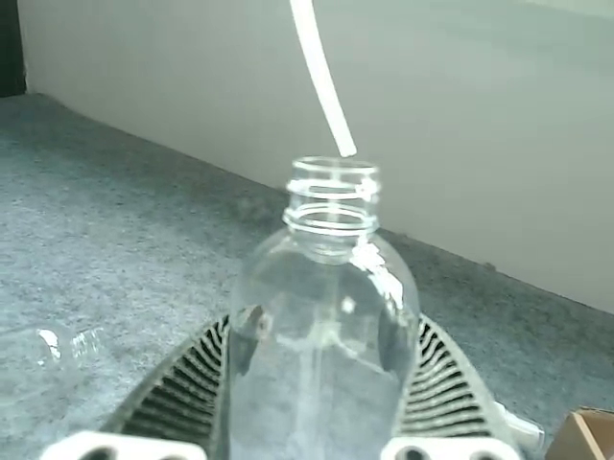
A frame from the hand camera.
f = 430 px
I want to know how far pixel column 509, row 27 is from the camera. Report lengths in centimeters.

37.4

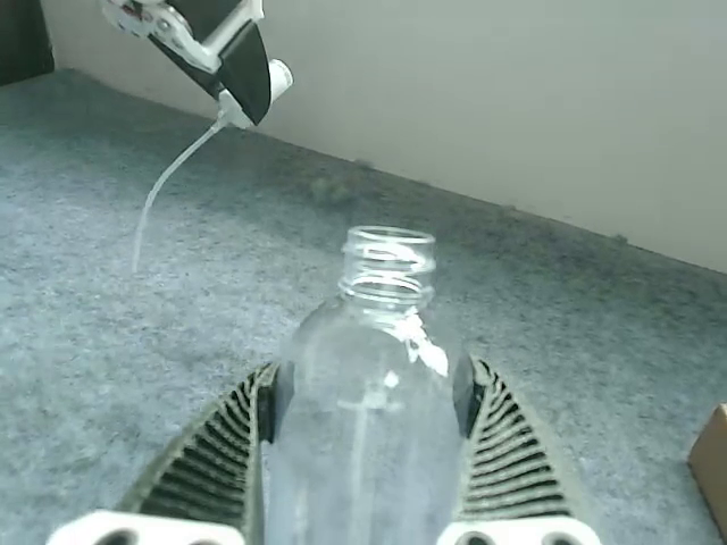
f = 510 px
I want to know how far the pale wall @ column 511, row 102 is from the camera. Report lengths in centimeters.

43.4

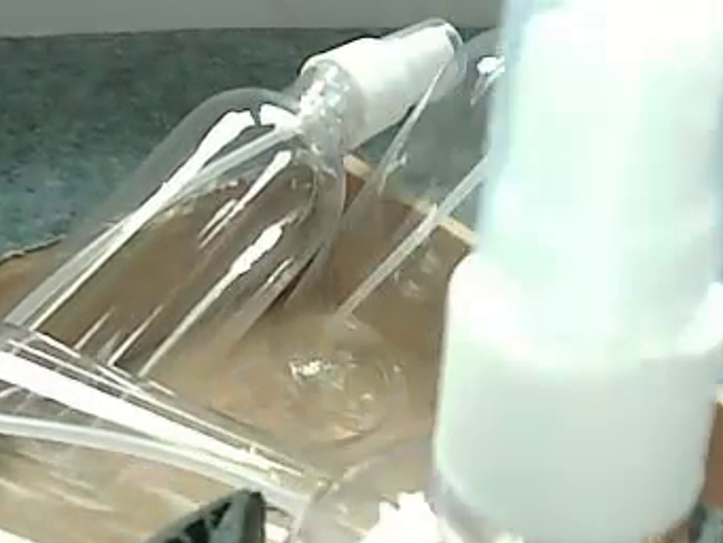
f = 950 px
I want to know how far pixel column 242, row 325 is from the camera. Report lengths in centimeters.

24.0

